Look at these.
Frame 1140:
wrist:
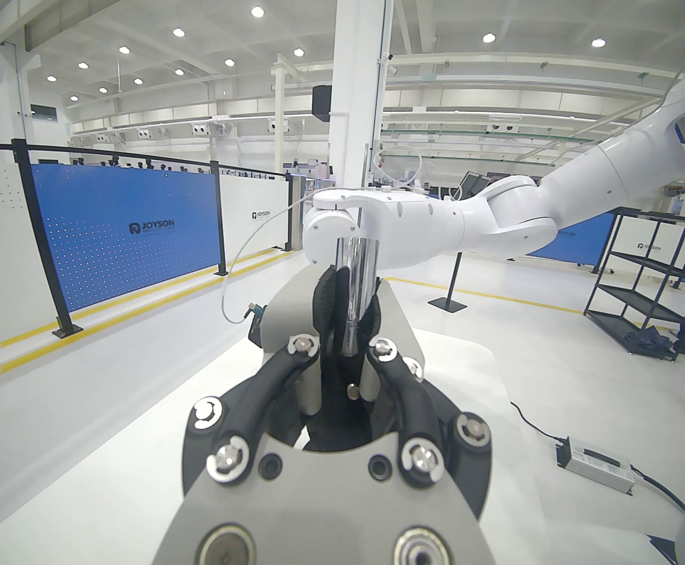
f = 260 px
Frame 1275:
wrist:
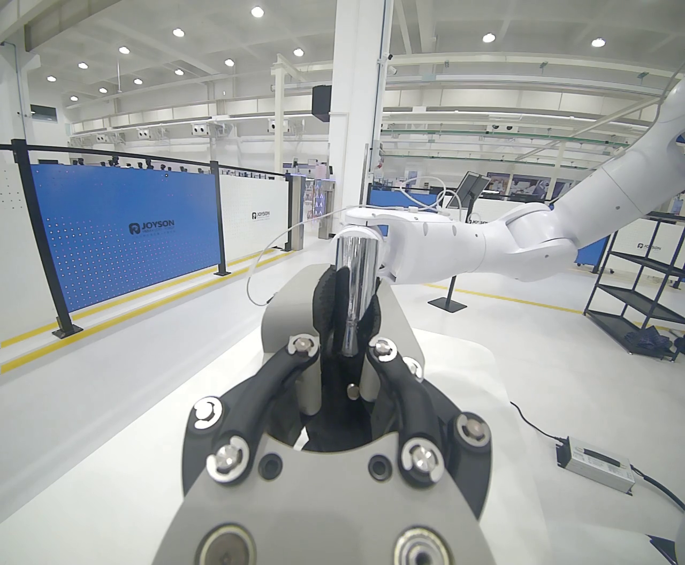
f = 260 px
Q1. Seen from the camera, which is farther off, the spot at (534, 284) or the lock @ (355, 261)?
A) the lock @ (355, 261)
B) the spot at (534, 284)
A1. B) the spot at (534, 284)

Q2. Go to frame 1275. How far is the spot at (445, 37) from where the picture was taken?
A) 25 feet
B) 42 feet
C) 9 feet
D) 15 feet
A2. D) 15 feet

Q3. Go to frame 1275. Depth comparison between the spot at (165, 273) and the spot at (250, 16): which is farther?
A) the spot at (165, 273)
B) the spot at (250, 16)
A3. B) the spot at (250, 16)

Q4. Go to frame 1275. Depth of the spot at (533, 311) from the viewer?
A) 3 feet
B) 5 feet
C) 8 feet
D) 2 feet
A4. C) 8 feet

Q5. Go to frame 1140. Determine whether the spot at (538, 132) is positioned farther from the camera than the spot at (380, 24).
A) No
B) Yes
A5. B) Yes

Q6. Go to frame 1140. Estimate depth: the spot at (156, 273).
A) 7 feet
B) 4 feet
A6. A) 7 feet

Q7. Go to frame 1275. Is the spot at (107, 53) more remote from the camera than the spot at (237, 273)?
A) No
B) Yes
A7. B) Yes

